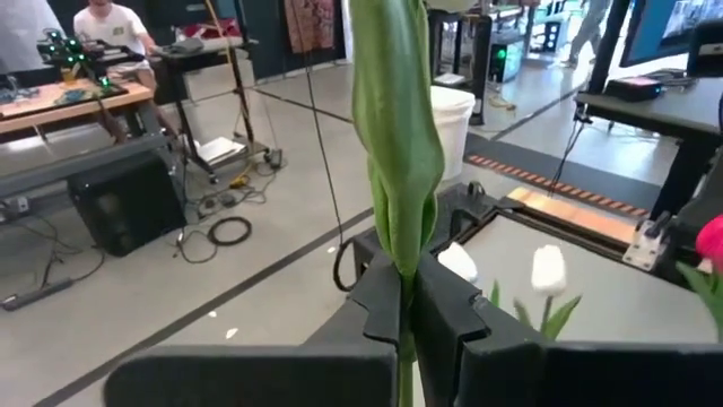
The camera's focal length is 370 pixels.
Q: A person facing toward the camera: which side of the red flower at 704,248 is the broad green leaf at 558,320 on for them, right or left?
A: right
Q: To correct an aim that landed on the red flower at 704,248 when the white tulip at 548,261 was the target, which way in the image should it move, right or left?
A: left
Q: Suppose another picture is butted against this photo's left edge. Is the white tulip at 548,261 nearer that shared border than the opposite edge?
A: no
